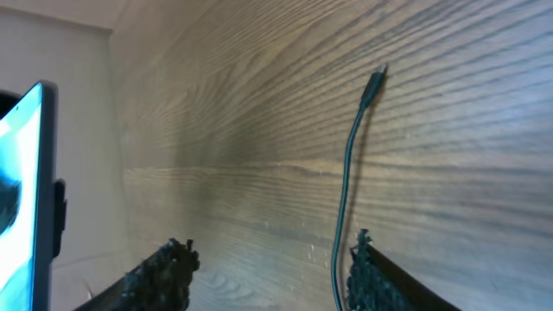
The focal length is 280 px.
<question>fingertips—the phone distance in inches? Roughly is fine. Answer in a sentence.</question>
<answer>From the end effector fingertips to the phone it is 6 inches.</answer>
